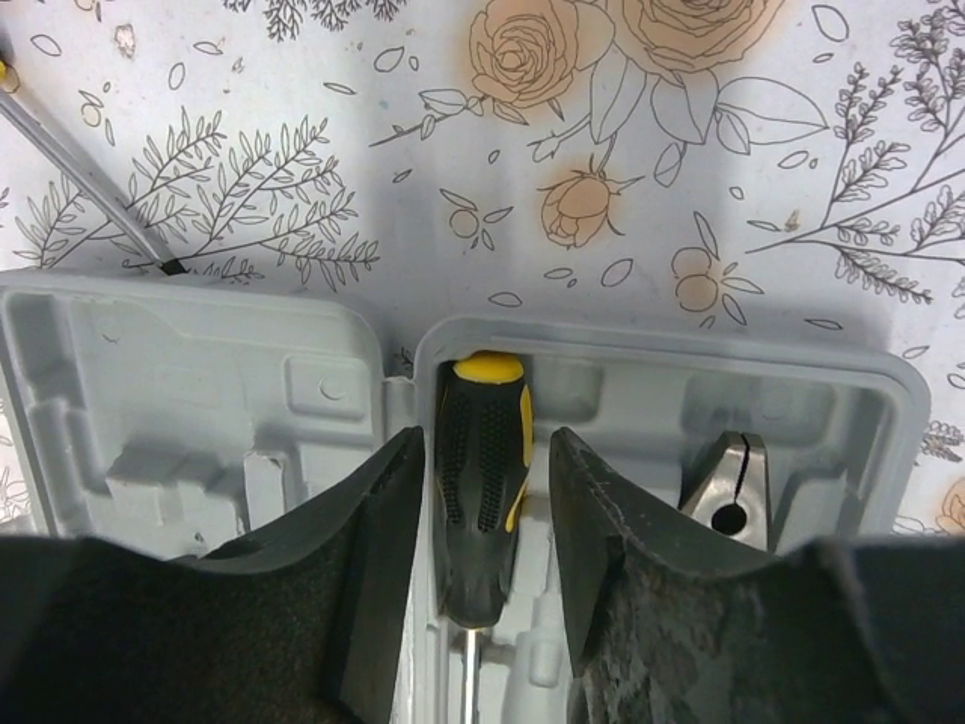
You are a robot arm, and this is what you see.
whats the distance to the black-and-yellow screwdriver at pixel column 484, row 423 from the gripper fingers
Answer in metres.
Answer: 0.006
